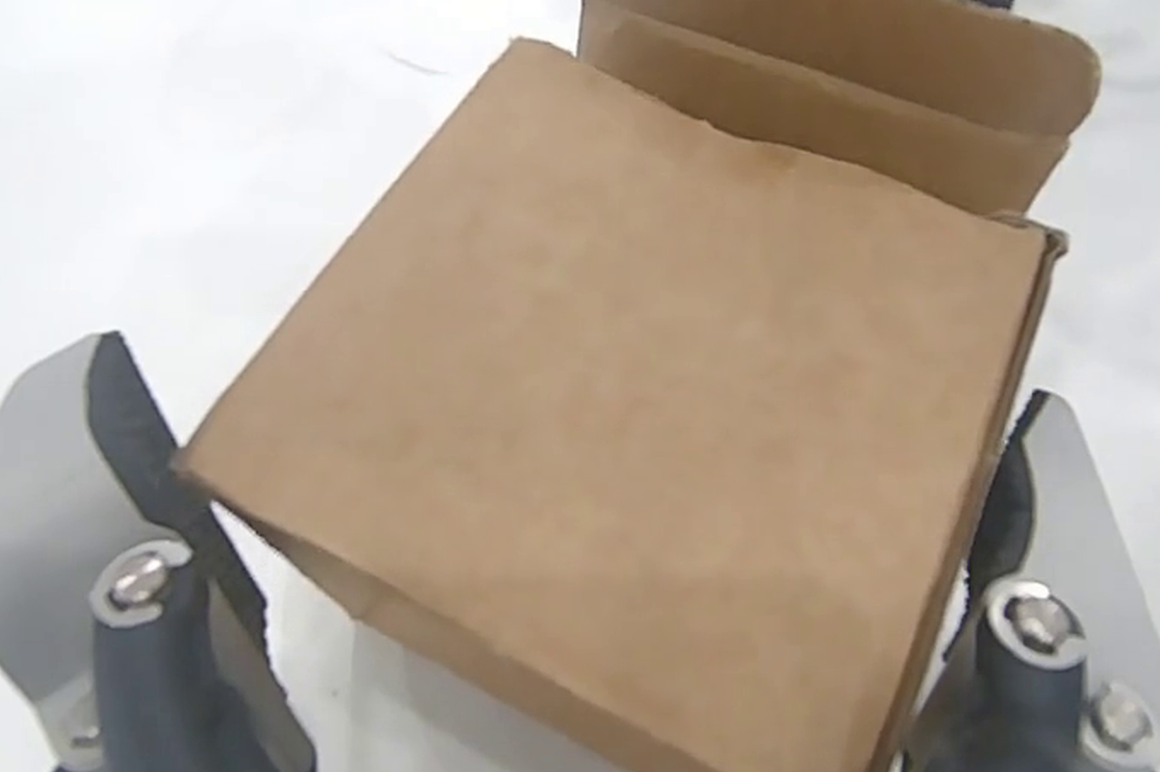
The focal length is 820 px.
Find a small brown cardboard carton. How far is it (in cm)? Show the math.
Position in the image: (638, 417)
Edge pixels: (346, 243), (994, 461)
Size in the image = sqrt((994 - 346)**2 + (461 - 243)**2) = 684 px
Real size ~ 8.7 cm
Distance from the camera = focal length * real size / size in the image = 820 * 8.7 / 684 = 10.4 cm
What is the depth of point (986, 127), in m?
0.107
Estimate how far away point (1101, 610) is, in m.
0.085
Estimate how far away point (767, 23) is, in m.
0.111
